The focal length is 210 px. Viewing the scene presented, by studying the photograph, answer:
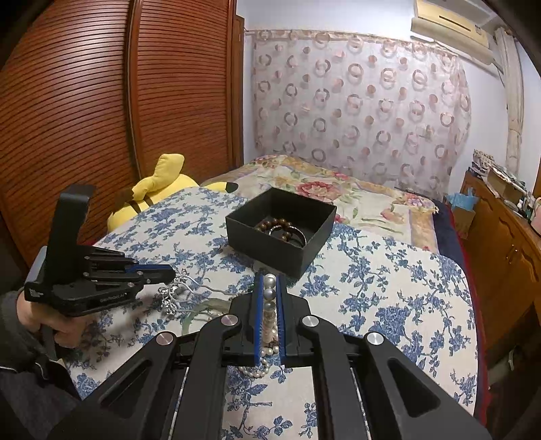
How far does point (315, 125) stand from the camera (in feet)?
6.215

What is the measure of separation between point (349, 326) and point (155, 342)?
0.215m

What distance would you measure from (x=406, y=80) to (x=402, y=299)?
2.044m

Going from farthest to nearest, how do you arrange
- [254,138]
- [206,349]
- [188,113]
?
[254,138], [188,113], [206,349]

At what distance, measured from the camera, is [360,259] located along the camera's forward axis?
1.005ft

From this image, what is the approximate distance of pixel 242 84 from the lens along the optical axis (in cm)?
184.5

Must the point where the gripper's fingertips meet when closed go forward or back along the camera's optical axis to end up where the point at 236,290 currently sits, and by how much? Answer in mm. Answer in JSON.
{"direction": "forward", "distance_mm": 131}

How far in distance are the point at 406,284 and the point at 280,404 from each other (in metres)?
0.241

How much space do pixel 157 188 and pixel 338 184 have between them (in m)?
1.029

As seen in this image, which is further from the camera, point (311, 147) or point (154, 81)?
point (311, 147)

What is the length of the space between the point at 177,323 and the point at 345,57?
2234mm

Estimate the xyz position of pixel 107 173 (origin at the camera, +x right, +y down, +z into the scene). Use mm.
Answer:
(-705, -237, 684)

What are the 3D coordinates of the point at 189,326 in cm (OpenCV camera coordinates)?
(-9.3, 11.4, 21.1)

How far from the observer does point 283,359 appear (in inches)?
2.61

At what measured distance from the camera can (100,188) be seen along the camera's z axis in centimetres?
66.9

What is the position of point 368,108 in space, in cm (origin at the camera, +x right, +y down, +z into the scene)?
(93.1, -112.0, 156.3)

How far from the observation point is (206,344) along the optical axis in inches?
2.55

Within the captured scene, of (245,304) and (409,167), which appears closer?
(245,304)

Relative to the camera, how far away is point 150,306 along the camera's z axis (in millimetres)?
228

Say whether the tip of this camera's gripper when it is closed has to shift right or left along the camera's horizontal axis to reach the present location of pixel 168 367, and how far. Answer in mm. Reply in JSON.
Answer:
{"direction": "left", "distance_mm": 36}

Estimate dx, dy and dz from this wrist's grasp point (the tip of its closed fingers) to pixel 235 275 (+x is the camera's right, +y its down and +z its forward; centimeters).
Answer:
(-4.9, 2.8, 15.4)

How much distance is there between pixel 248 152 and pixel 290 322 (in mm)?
2465

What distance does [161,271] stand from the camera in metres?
0.212

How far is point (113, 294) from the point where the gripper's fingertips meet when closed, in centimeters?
13.8

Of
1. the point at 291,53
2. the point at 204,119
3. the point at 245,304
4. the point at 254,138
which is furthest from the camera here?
the point at 254,138

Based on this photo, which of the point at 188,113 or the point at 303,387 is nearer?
the point at 303,387

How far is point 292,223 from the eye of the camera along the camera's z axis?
1.247 feet
